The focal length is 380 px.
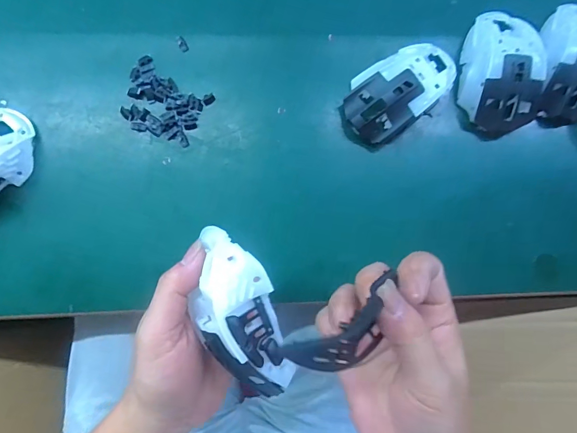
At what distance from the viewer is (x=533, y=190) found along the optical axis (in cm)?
37.4

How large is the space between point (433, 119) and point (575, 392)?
0.343m

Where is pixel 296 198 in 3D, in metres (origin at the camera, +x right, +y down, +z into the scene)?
(0.007, -0.016, 0.353)

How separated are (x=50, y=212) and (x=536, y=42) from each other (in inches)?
18.28

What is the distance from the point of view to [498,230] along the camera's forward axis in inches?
14.36

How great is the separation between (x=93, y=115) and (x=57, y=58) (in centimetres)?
6.3

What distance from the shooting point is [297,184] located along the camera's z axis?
0.354 metres

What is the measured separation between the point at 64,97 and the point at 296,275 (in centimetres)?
26.3

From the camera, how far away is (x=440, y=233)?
36.3 cm

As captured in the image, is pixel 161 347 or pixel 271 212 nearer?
pixel 161 347

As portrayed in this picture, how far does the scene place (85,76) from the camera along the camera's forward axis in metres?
0.348

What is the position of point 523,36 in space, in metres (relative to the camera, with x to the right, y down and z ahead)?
(0.218, -0.167, 0.356)

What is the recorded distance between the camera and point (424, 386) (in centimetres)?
20.4

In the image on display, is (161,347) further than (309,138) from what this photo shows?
No

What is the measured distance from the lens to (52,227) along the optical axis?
333mm

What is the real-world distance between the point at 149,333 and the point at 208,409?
0.083 metres

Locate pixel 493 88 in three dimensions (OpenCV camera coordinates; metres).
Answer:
(0.188, -0.117, 0.351)

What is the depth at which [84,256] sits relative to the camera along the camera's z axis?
0.334 m

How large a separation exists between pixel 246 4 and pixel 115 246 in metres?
0.256

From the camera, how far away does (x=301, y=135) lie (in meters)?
0.358

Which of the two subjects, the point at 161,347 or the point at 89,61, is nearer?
the point at 161,347
